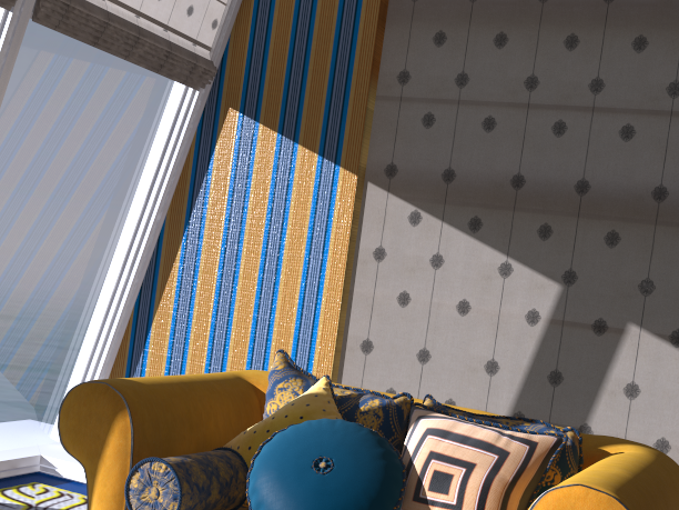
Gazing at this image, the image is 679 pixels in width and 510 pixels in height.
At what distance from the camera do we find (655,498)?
104 inches

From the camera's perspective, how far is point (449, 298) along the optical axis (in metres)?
4.84

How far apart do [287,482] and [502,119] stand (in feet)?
8.36

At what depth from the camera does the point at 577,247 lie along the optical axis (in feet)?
15.1

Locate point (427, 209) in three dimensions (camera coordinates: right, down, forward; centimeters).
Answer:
(44, -23, 493)

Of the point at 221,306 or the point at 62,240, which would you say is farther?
the point at 62,240

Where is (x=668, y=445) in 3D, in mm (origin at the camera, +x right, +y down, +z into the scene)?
(1474, 850, 4372)

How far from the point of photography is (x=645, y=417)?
14.5 feet

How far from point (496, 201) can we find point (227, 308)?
1.56 metres

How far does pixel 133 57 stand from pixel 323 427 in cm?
254

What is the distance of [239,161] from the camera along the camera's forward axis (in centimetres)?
536

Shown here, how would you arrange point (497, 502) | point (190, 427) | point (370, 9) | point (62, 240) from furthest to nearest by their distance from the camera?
1. point (62, 240)
2. point (370, 9)
3. point (190, 427)
4. point (497, 502)

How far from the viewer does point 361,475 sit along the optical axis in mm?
2840

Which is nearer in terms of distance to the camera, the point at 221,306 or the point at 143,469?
the point at 143,469

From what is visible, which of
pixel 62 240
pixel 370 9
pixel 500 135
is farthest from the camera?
pixel 62 240

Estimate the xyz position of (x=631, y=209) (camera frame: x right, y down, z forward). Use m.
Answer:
(1.34, -0.21, 4.52)

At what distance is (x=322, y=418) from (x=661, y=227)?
82.7 inches

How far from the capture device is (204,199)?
17.8 ft

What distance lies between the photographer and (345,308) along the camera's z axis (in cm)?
511

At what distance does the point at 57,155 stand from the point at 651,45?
2635 cm

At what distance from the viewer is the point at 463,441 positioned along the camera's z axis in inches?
117

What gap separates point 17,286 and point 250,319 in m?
25.0
